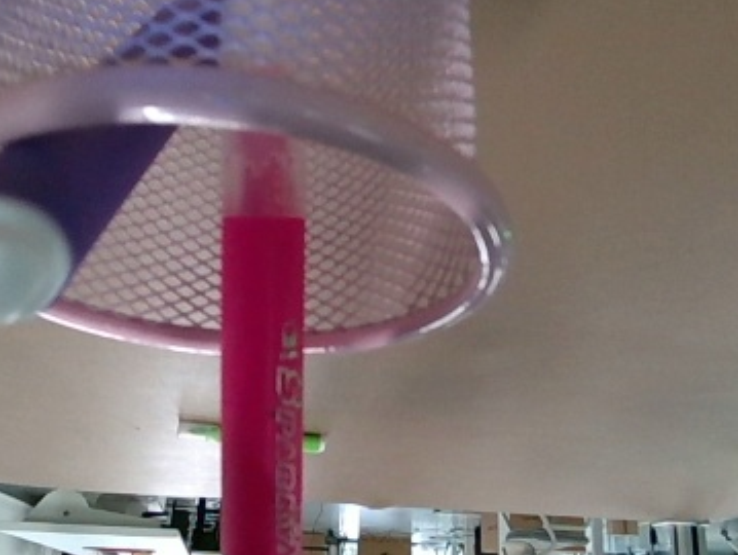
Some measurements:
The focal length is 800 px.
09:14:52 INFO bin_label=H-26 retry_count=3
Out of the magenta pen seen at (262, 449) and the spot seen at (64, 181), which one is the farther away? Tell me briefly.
The magenta pen is the more distant one.

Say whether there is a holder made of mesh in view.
Yes, there is one.

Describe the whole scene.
A pink mesh holder with a shiny rim fills the upper left, with a bright magenta pen sticking out of it and a dark purple shape at the left. A small white and green item lies on the pale brown surface behind. A cluttered room is visible along the bottom edge.

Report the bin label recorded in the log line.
The bin label is H-26.

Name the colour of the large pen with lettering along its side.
The pen is a bright magenta pink.

